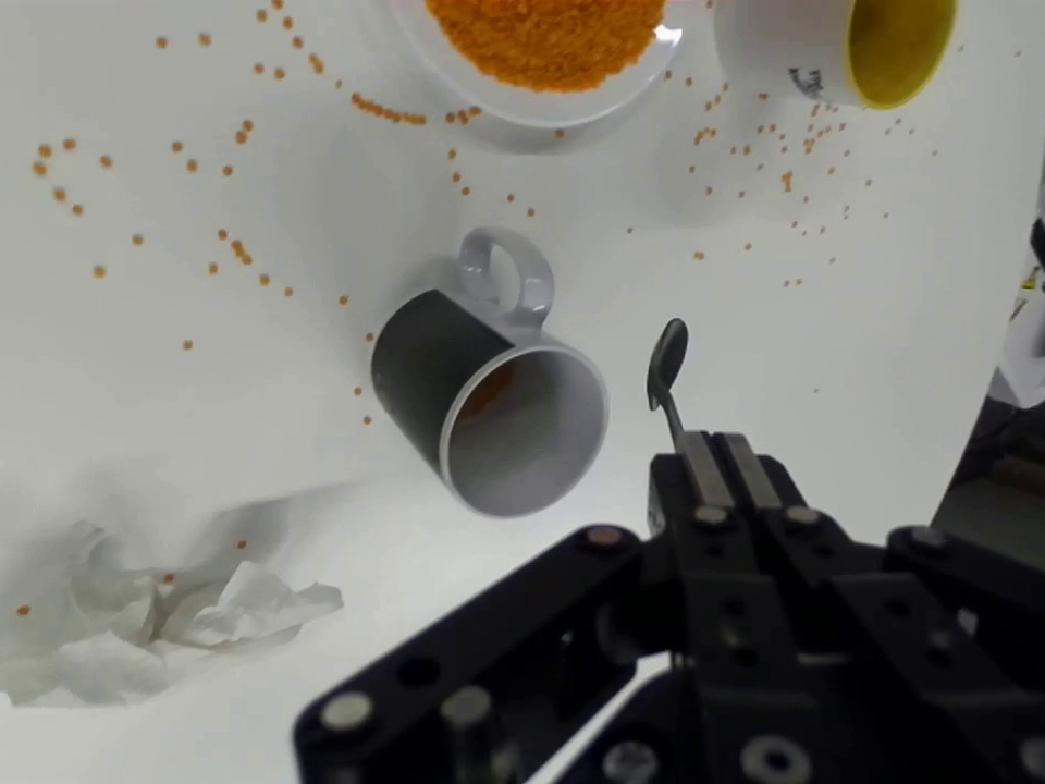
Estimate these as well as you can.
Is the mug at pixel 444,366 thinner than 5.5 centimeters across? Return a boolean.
false
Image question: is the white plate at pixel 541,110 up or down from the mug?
up
